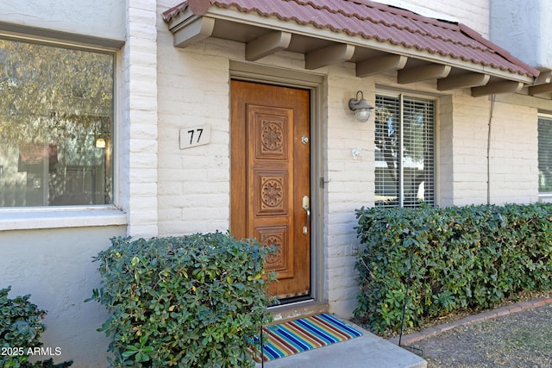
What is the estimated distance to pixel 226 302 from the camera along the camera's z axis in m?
2.85

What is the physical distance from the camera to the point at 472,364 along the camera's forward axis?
147 inches

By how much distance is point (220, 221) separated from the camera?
3.96 m

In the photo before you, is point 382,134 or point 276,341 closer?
point 276,341

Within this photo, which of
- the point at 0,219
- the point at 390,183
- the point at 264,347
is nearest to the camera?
the point at 0,219

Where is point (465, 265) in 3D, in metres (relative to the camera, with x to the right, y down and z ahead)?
(2.04, 0.88, 4.59)

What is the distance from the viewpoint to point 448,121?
18.8 ft

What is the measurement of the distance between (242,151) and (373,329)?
2.22 metres

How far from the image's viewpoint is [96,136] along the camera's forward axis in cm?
366

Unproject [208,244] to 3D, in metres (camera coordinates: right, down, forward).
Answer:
(-0.49, 0.44, 3.08)

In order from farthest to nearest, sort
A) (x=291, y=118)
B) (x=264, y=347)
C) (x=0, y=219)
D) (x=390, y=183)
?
(x=390, y=183) → (x=291, y=118) → (x=264, y=347) → (x=0, y=219)

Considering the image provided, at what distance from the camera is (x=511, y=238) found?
5039mm

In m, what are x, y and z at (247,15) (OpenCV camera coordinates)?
(-0.22, -1.30, 3.29)

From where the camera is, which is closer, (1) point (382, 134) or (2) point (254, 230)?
(2) point (254, 230)

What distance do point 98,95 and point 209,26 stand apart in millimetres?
1178

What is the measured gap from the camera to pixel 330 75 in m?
4.66

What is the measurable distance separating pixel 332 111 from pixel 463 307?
260cm

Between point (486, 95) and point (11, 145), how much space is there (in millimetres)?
5503

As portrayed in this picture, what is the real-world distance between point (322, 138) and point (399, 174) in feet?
4.71

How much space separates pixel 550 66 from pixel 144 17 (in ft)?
17.6

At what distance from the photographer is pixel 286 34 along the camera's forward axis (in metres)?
3.51

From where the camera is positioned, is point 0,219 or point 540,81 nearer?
point 0,219

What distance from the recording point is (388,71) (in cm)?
440
